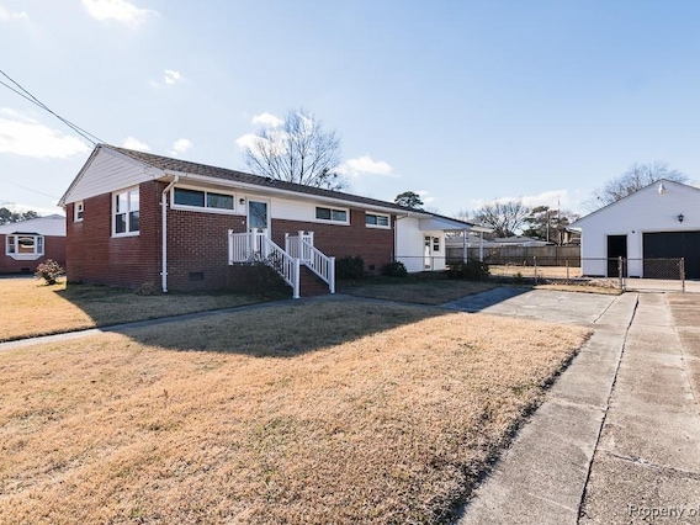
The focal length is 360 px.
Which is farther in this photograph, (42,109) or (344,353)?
(42,109)

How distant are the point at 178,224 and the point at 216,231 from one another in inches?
44.1

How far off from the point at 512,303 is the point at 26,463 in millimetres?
9704

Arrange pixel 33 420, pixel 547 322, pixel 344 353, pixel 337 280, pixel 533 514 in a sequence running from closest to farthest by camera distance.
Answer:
pixel 533 514, pixel 33 420, pixel 344 353, pixel 547 322, pixel 337 280

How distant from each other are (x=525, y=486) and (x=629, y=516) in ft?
1.63

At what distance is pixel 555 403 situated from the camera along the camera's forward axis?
328cm

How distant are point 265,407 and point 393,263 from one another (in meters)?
15.0

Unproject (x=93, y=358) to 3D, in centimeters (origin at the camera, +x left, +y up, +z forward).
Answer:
(325, -121, 474)

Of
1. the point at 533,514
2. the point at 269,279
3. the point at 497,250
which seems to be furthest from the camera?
the point at 497,250

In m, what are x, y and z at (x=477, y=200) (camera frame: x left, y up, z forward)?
(-21.28, 10.32, 59.20)

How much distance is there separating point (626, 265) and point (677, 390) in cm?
1882

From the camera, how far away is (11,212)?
5521 centimetres

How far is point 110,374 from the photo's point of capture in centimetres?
413

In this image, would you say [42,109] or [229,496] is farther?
[42,109]

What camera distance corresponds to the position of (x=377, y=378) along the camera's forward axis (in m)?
3.76

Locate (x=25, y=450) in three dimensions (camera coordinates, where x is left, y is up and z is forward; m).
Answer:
(2.20, -1.28, 2.56)

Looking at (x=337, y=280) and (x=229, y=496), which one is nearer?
(x=229, y=496)

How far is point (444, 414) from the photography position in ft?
9.53

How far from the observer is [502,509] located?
190 centimetres

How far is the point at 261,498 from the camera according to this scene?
1960 mm

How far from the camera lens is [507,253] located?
3373 centimetres

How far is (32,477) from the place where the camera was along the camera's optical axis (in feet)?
7.40

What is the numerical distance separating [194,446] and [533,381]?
3224 mm
